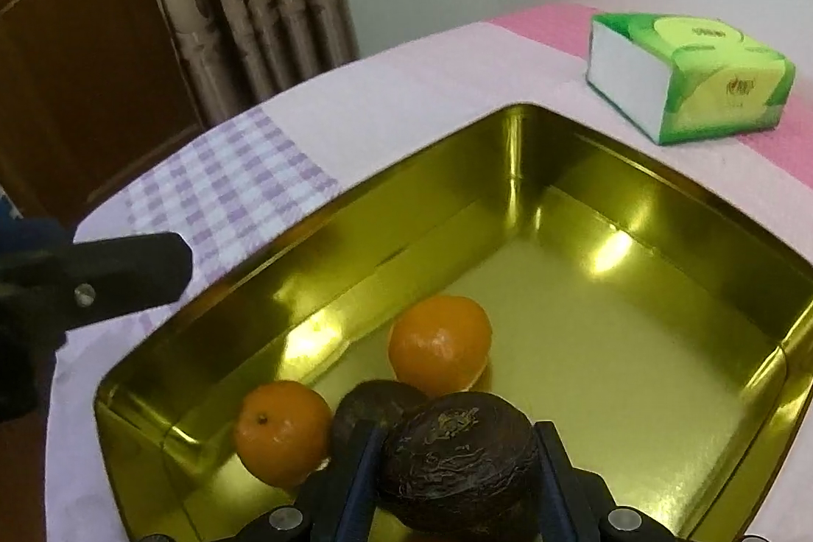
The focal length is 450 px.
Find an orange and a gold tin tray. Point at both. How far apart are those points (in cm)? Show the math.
Orange: at (440, 342), depth ≈ 15.1 cm
Gold tin tray: at (657, 325), depth ≈ 17.8 cm
Gap in the image plane ≈ 9.0 cm
Depth gap = 17.8 − 15.1 = 2.7 cm
Straight-line distance = √(gap in the image plane² + depth gap²) = √(9.0² + 2.7²) = 9.4 cm
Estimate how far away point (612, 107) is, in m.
0.28
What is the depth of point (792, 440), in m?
0.10
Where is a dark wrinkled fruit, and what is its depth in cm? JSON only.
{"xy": [383, 402], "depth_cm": 14.2}
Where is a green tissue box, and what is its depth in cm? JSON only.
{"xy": [685, 76], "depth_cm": 21.2}
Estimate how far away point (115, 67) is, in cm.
74.1
